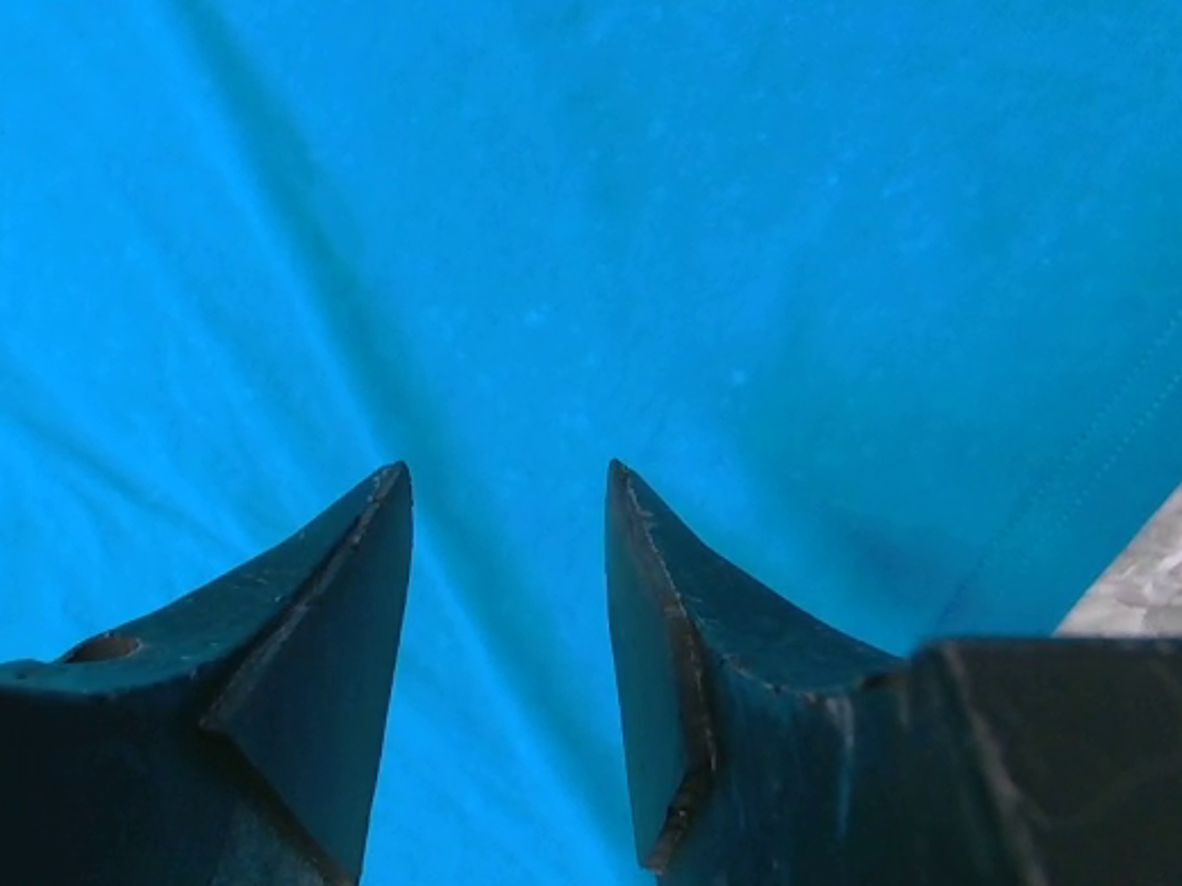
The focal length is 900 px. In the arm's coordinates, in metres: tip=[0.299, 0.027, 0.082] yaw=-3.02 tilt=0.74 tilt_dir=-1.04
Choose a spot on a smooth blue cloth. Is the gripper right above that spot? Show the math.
Smooth blue cloth: at (544, 135)
Going straight down, the gripper lands at: (619, 398)
Error right in the image ≈ -0.019 m
Error up in the image ≈ 0.062 m
Image right, in the arm's axes = (cos(yaw), sin(yaw)) = (cos(-3.02), sin(-3.02)) = (-0.993, -0.121)
Image up, in the arm's axes = (-sin(yaw), cos(yaw)) = (0.121, -0.993)
Move = error right * image right + error up * image up = -0.019 * (-0.993, -0.121) + 0.062 * (0.121, -0.993) = (0.026, -0.059) m
New position = tip + move = (0.299, 0.027) + (0.026, -0.059) = (0.325, -0.032) m
Distance to move = sqrt(0.026^2 + (-0.059)^2) = 0.064 m
Lined up (within 0.02 m)? 0.064 >= 0.02, so no
